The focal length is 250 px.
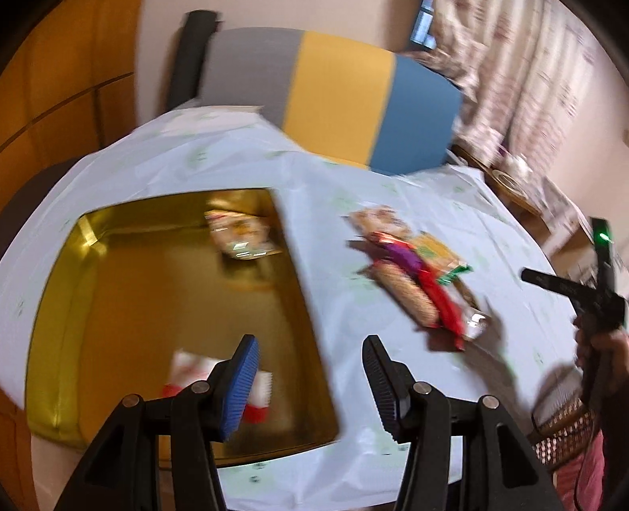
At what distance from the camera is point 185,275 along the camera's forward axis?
24.1 centimetres

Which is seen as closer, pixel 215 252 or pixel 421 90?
pixel 215 252

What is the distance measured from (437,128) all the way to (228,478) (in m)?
1.241

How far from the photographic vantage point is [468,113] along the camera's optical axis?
0.927m

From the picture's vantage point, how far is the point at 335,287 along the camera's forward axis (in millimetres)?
272

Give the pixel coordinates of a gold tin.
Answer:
(56, 314)

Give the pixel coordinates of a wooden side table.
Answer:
(523, 204)

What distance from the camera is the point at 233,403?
0.069 meters

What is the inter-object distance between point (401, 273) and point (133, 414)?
277 millimetres

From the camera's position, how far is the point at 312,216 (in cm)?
35.0

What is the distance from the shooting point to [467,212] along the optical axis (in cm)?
53.2

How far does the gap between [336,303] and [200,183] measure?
11.23 inches

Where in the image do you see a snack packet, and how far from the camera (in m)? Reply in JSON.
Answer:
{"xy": [240, 234], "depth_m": 0.253}

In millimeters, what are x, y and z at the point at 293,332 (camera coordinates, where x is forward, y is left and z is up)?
(221, 20, -71)

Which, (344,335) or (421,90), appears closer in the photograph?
(344,335)

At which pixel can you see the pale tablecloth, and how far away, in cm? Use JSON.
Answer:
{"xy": [361, 421], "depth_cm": 17.7}

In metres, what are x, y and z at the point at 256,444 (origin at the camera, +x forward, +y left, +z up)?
(0.147, 0.046, -0.148)

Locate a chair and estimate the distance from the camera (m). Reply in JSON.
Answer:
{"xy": [336, 95], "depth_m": 0.817}

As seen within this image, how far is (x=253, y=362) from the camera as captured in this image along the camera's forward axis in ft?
0.327

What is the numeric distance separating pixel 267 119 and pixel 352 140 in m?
0.353

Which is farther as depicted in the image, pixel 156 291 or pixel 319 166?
pixel 319 166

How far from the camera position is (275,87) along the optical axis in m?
0.782
